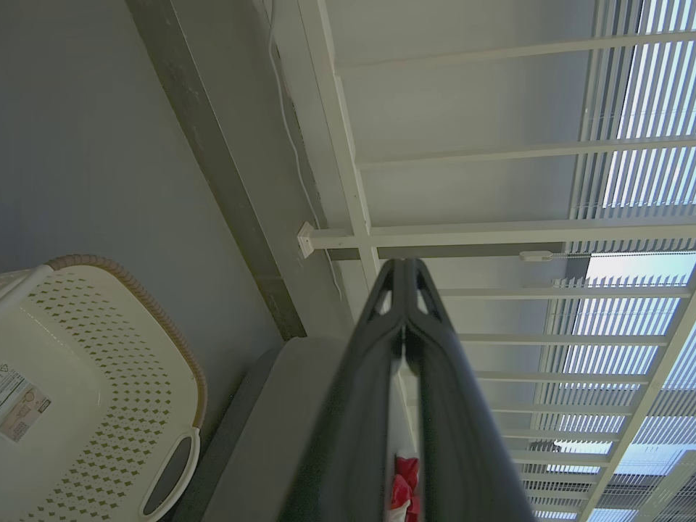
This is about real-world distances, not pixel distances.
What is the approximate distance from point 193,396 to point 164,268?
228 mm

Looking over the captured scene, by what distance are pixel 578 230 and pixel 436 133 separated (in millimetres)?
424

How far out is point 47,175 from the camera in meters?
0.45

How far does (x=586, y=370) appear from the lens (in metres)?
1.10

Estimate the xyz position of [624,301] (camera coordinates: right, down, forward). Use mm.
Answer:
(780, 118, 913)

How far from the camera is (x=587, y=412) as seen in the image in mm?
1187

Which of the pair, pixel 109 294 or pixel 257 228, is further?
pixel 257 228

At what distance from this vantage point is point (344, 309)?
122.6 cm

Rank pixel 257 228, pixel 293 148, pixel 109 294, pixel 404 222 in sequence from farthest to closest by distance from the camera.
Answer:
pixel 404 222 → pixel 293 148 → pixel 257 228 → pixel 109 294

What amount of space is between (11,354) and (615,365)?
4.623ft

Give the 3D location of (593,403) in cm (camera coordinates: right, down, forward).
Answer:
(88.5, 51.9, 118.8)

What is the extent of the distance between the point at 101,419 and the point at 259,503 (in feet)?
0.79

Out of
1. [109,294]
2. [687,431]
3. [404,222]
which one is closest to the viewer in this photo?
[109,294]

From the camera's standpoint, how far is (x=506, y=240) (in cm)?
78.0

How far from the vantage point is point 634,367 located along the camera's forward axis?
1.04m

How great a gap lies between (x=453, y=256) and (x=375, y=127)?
1.416 ft

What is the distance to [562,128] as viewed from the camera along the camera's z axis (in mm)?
809

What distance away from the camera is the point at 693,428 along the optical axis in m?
1.25

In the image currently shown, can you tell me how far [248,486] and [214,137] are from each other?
564mm

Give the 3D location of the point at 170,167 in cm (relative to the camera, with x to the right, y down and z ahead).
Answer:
(-29.4, -15.8, 62.3)

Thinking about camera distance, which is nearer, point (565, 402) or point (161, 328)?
point (161, 328)

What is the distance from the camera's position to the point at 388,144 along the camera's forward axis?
0.95m

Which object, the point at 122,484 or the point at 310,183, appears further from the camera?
the point at 310,183
